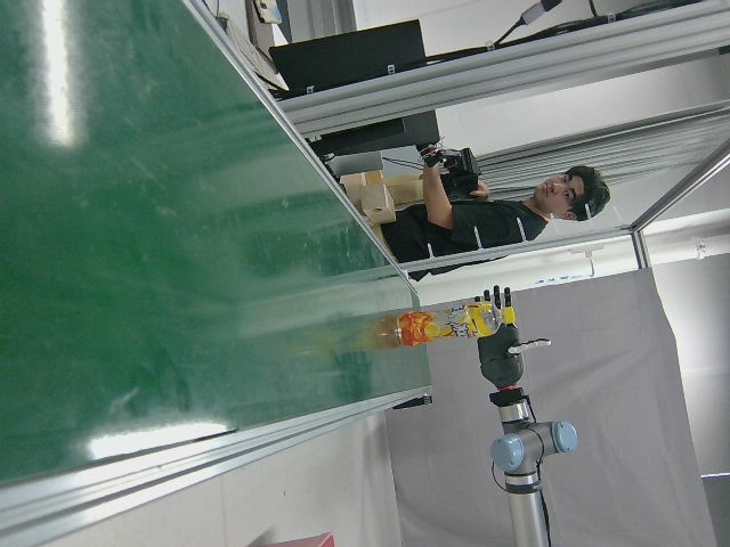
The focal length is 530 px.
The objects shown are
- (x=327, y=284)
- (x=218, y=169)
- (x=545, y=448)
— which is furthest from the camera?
(x=545, y=448)

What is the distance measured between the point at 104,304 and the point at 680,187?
4.877 feet

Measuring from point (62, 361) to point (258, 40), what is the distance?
1.24 m

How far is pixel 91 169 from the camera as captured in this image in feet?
0.65

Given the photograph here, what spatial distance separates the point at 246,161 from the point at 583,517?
163.2 centimetres

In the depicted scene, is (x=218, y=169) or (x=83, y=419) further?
(x=218, y=169)

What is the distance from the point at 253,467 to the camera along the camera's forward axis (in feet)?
2.49

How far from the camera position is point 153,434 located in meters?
0.21

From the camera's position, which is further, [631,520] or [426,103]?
[631,520]

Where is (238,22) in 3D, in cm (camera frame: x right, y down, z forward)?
(-29.2, -57.5, 120.4)

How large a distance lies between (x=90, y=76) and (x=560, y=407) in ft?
5.53

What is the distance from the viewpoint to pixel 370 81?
2.233 feet

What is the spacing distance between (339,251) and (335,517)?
683 mm

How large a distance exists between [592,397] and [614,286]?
35.4cm

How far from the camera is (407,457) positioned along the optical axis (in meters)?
1.72

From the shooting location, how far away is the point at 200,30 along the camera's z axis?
31.8 cm

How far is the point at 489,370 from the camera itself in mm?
1362

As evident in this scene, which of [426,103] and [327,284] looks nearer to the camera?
[327,284]

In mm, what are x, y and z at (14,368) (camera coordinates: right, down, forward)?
(-102, 28, 152)

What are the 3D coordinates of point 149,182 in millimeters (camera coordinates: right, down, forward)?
(-96, -40, 234)

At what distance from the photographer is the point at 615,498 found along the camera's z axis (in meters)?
1.57

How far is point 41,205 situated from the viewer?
0.17 m

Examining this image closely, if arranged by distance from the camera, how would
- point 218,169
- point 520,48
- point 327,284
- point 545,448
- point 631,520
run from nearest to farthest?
point 218,169 < point 327,284 < point 520,48 < point 545,448 < point 631,520
